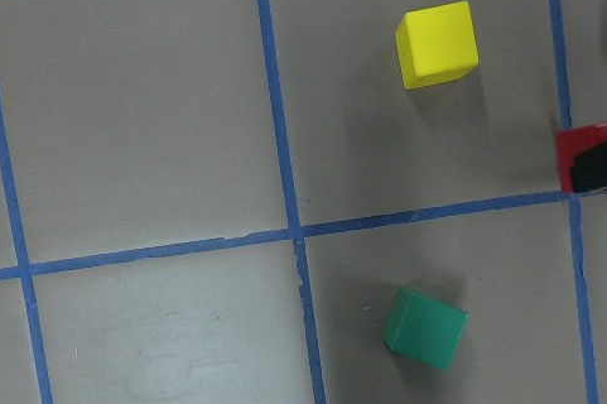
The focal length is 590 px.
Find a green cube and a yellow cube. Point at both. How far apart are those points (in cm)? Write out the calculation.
Green cube: pixel (424, 327), depth: about 46.5 cm
Yellow cube: pixel (436, 39), depth: about 44.7 cm
Offset in the image plane: about 22.0 cm
Depth offset = 46.5 - 44.7 = 1.8 cm
Total distance = sqrt(offset in the image plane^2 + depth offset^2) = sqrt(22.0^2 + 1.8^2) = 22.1 cm
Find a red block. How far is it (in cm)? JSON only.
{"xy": [576, 140], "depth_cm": 46.4}
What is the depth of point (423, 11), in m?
0.444
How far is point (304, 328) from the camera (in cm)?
52.0
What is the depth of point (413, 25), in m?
0.446
